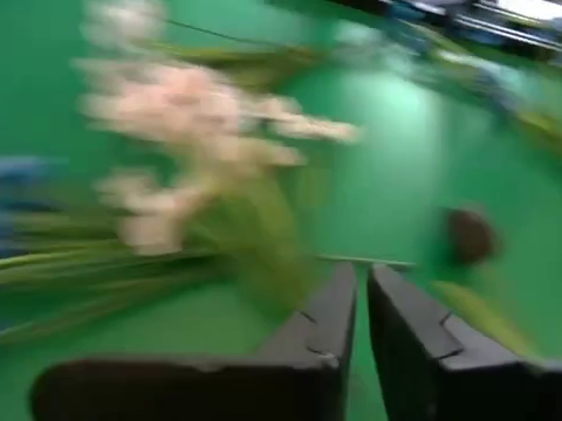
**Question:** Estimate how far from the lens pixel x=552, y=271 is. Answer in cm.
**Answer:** 27.0 centimetres

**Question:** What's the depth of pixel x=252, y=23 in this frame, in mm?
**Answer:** 382 millimetres

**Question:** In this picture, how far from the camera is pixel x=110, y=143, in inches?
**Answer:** 11.0 inches

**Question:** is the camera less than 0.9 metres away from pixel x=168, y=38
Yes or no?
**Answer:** yes

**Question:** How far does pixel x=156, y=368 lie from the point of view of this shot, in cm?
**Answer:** 3.6 centimetres

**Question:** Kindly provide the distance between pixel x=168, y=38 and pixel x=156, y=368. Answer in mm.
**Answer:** 368 millimetres

